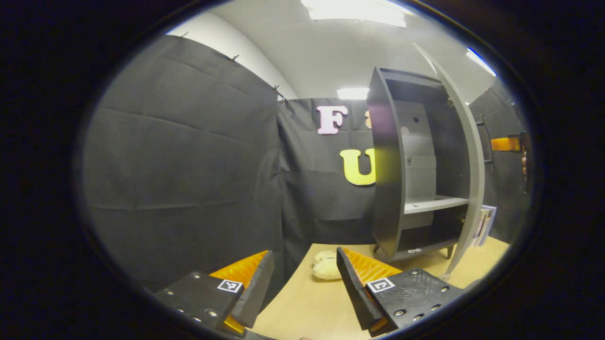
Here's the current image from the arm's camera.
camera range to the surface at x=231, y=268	0.087 metres
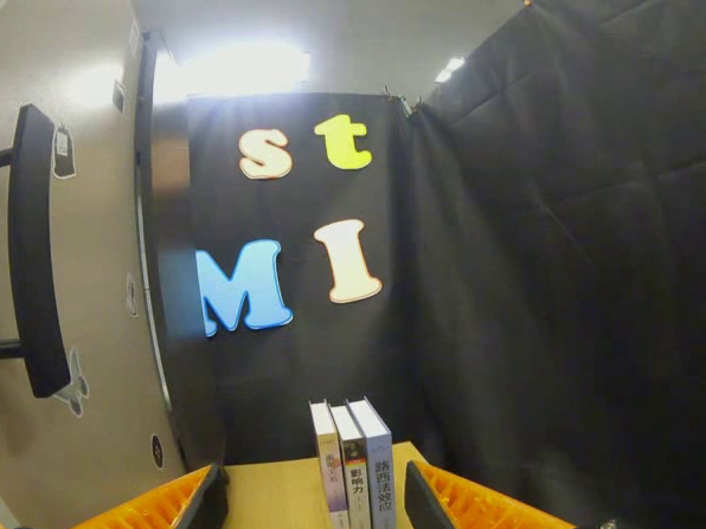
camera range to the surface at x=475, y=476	0.800 metres
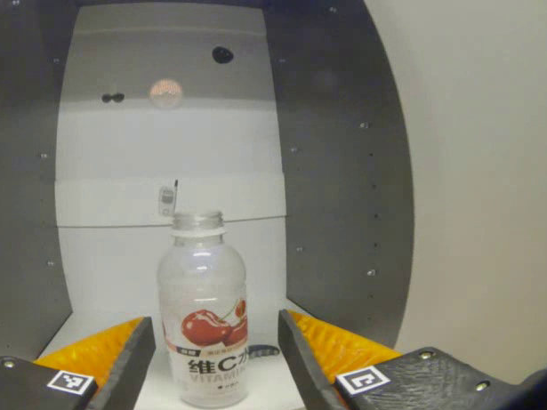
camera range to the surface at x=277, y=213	0.499 metres
